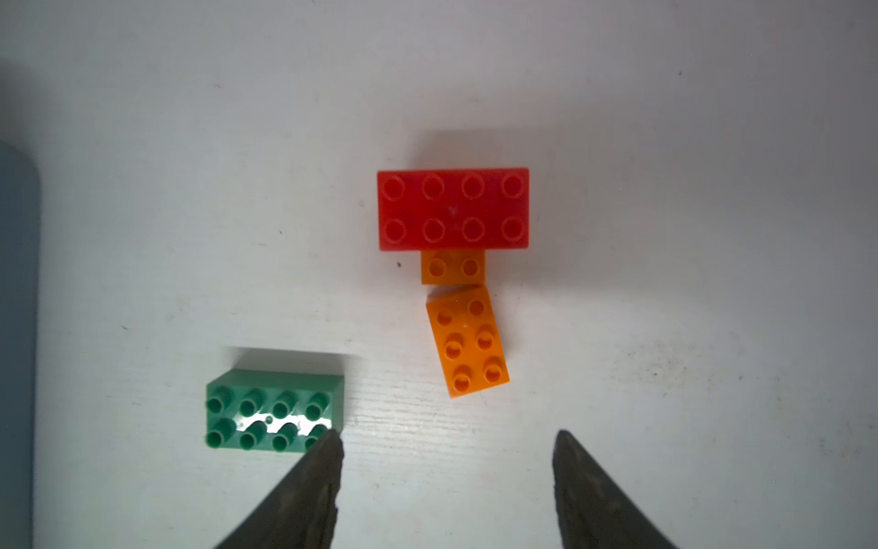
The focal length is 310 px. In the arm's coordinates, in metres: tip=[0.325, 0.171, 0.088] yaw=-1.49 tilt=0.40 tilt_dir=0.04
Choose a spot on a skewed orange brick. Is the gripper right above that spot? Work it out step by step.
Skewed orange brick: at (467, 341)
Going straight down, the gripper lands at: (440, 371)
Offset right in the picture: about 0.014 m
Offset up in the picture: about 0.015 m
Picture right, in the arm's axes = (cos(yaw), sin(yaw)) = (cos(-1.49), sin(-1.49)) = (0.081, -0.997)
Picture up, in the arm's axes = (-sin(yaw), cos(yaw)) = (0.997, 0.081)
Move = offset right * picture right + offset up * picture up = 0.014 * (0.081, -0.997) + 0.015 * (0.997, 0.081) = (0.016, -0.013) m
New position = tip + move = (0.325, 0.171) + (0.016, -0.013) = (0.341, 0.158) m
Distance to move = sqrt(0.016^2 + (-0.013)^2) = 0.021 m
Lined up (within 0.02 m)? 0.021 >= 0.02, so no
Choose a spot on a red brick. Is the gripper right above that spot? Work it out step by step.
Red brick: at (454, 210)
Going straight down, the gripper lands at: (440, 371)
Offset right in the picture: about 0.006 m
Offset up in the picture: about 0.073 m
Picture right, in the arm's axes = (cos(yaw), sin(yaw)) = (cos(-1.49), sin(-1.49)) = (0.081, -0.997)
Picture up, in the arm's axes = (-sin(yaw), cos(yaw)) = (0.997, 0.081)
Move = offset right * picture right + offset up * picture up = 0.006 * (0.081, -0.997) + 0.073 * (0.997, 0.081) = (0.073, 0.000) m
New position = tip + move = (0.325, 0.171) + (0.073, 0.000) = (0.398, 0.171) m
Distance to move = sqrt(0.073^2 + 0.000^2) = 0.073 m
Lined up (within 0.02 m)? 0.073 >= 0.02, so no
